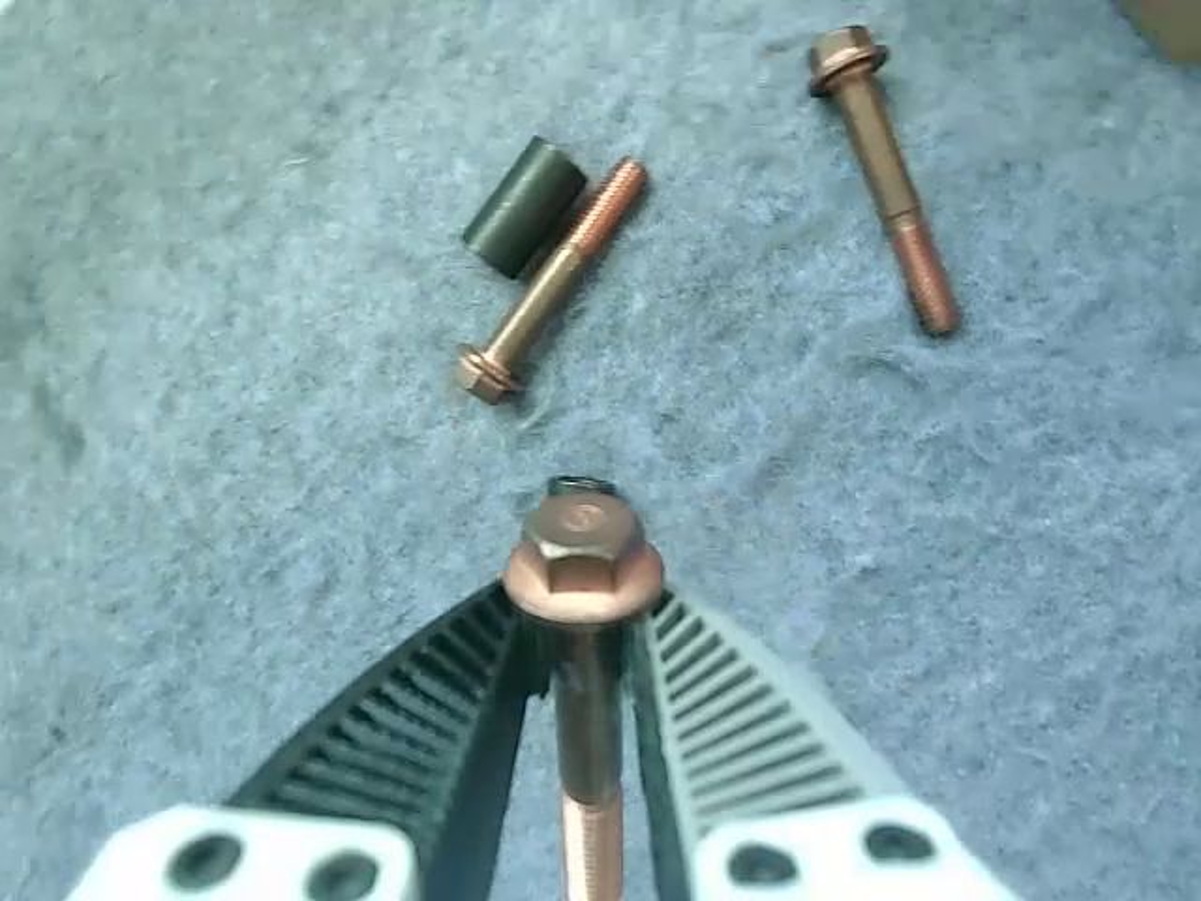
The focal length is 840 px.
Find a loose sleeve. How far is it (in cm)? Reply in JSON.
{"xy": [528, 205], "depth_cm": 21.7}
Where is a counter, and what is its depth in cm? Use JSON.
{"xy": [228, 472], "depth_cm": 25.4}
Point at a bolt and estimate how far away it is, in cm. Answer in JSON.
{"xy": [584, 622], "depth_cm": 11.5}
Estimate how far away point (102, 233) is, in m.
0.261
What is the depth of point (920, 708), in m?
0.214
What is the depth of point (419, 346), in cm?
24.0
